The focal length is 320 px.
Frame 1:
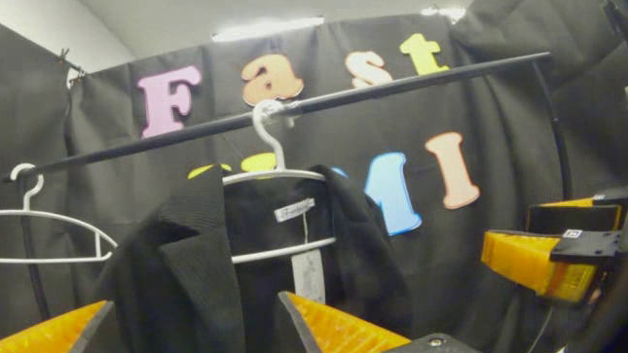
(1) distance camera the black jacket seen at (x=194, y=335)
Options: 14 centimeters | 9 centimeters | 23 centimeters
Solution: 23 centimeters
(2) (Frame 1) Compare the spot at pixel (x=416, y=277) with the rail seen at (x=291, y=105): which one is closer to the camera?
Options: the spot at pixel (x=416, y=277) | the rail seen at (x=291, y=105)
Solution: the rail seen at (x=291, y=105)
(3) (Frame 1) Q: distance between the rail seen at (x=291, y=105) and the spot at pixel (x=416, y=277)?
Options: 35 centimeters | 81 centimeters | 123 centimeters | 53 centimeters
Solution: 81 centimeters
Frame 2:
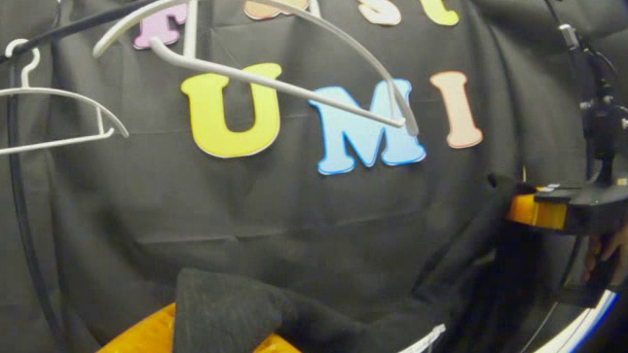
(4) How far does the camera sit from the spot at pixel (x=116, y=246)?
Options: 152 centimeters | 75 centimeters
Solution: 75 centimeters
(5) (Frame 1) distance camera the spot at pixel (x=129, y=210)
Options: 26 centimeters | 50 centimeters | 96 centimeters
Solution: 96 centimeters
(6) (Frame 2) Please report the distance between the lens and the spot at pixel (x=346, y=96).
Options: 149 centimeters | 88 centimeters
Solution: 88 centimeters
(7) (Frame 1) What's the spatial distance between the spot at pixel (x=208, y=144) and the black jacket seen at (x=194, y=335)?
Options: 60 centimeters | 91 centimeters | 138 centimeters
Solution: 91 centimeters
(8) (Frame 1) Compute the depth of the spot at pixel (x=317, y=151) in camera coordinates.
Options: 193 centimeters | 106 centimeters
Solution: 106 centimeters
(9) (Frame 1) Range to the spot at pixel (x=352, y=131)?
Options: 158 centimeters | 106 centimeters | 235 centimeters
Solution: 106 centimeters
